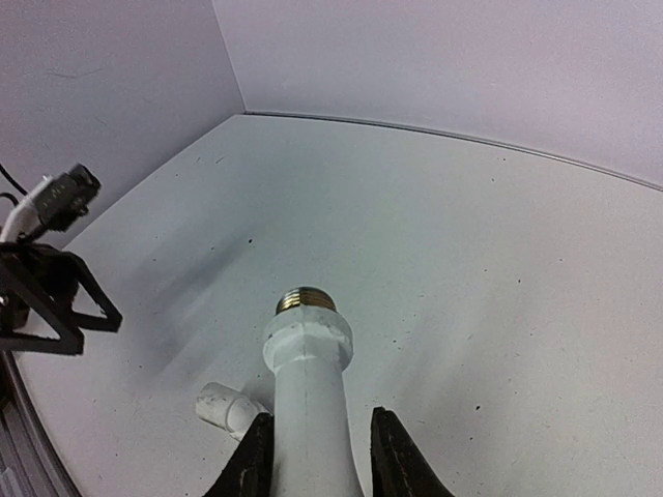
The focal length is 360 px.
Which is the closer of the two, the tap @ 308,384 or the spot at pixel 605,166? tap @ 308,384
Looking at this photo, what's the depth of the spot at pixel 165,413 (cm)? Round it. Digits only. 30
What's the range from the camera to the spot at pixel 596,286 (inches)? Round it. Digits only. 12
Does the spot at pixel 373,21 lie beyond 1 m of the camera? No.
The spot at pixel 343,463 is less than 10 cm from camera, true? Yes.
